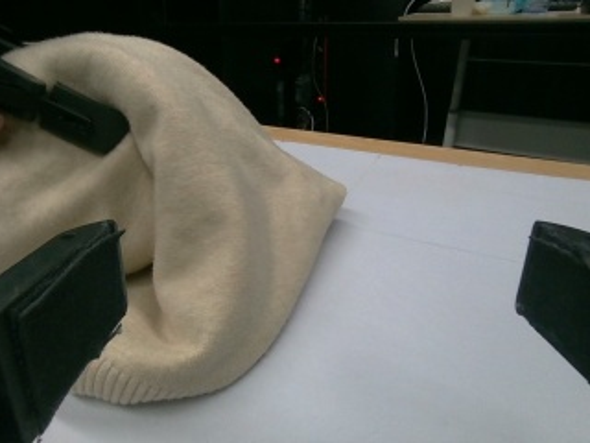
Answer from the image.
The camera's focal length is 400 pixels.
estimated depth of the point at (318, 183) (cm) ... 27.0
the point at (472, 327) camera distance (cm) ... 21.5
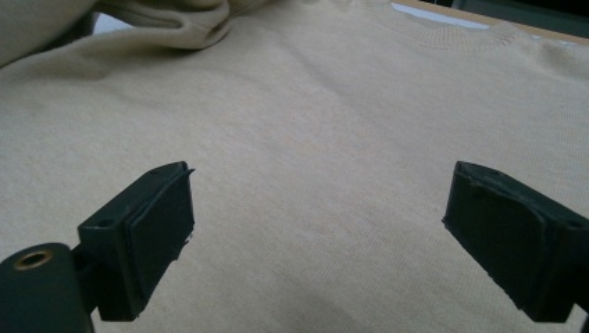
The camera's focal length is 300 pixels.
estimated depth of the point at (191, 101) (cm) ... 23.1
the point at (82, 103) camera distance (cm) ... 22.7
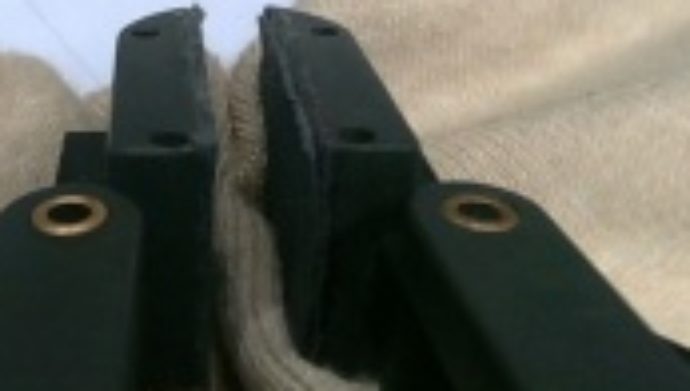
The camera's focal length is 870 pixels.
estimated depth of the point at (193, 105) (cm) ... 9.4
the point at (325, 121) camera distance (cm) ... 9.3
